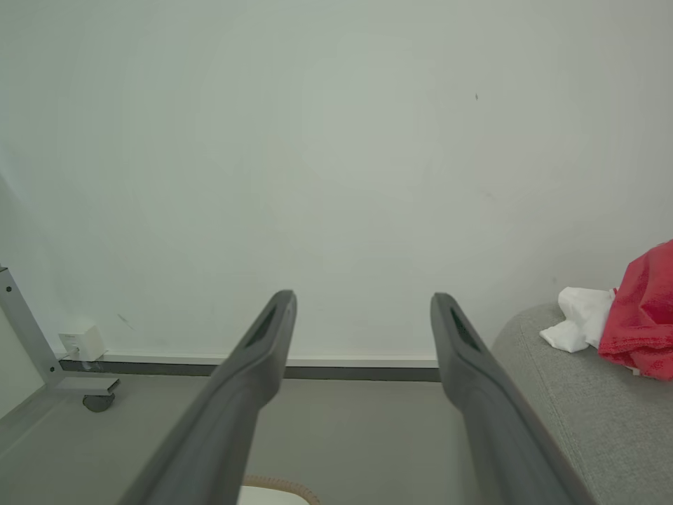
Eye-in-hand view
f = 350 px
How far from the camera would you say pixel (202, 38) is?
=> 631 millimeters
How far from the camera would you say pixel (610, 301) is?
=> 346 millimeters
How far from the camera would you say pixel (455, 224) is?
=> 632 millimeters
